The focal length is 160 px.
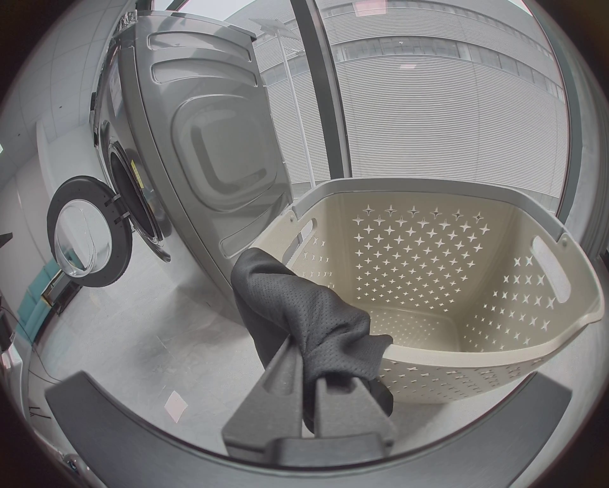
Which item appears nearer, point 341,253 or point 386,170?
point 341,253

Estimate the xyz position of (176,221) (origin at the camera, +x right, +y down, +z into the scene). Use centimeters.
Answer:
(-22.1, -3.8, 23.8)

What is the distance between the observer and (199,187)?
26.7 cm

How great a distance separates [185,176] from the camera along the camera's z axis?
0.237 m

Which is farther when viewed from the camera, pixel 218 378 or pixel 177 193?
pixel 218 378

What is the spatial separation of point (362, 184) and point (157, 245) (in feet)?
1.914

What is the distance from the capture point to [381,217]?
28.5cm

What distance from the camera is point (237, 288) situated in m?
0.113

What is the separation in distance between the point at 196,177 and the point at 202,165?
27 millimetres

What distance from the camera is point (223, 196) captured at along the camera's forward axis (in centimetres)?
31.8

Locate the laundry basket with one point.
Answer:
[494,355]

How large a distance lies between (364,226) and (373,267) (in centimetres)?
10.9

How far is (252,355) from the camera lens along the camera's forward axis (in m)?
0.385

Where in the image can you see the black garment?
[305, 317]

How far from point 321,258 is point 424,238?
0.202m

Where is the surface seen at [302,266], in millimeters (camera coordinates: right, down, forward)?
(-4, 35, 246)

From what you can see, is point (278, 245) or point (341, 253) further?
point (341, 253)

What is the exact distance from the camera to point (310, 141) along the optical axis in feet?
2.435

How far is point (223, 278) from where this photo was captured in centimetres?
33.5
